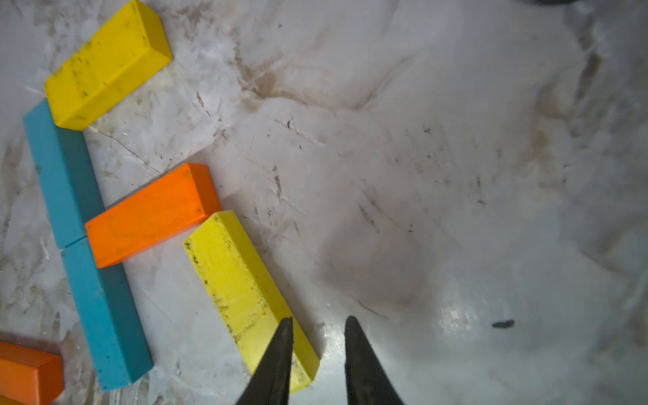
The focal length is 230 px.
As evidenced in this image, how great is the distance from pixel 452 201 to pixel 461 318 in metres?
0.048

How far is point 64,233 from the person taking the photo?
14.6cm

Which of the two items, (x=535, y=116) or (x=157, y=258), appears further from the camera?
(x=157, y=258)

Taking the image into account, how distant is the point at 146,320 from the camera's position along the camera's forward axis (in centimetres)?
14.9

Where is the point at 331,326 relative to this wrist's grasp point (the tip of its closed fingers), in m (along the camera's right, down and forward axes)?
(0.005, 0.009, 0.020)

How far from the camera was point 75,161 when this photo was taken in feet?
0.488

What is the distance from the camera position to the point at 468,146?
0.096m

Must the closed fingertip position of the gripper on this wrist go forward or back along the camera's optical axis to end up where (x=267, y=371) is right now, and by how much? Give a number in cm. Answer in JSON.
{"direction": "back", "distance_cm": 2.9}

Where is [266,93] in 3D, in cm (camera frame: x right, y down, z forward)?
(-2.8, -5.3, 12.0)

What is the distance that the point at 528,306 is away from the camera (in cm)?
9.2

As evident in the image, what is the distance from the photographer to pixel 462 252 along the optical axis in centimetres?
9.8

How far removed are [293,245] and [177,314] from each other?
0.091 m

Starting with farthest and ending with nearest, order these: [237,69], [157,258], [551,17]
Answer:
[157,258]
[237,69]
[551,17]

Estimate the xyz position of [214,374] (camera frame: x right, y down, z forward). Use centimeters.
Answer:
(-6.3, 9.7, 13.6)

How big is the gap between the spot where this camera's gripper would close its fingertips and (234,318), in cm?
4.8

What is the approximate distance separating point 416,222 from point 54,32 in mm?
272

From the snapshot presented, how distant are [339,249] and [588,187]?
3.92 inches

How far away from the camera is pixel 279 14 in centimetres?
11.6

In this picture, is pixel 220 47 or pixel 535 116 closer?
pixel 535 116

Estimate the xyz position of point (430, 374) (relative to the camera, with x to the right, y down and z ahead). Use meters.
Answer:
(0.050, 0.074, 0.103)

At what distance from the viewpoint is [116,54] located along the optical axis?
0.128m

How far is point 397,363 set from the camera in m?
0.107

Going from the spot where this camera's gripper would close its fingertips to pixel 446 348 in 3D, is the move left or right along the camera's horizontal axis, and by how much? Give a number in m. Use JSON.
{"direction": "right", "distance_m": 0.056}

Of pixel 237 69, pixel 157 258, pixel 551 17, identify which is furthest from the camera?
pixel 157 258

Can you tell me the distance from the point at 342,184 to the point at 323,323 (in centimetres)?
6.6
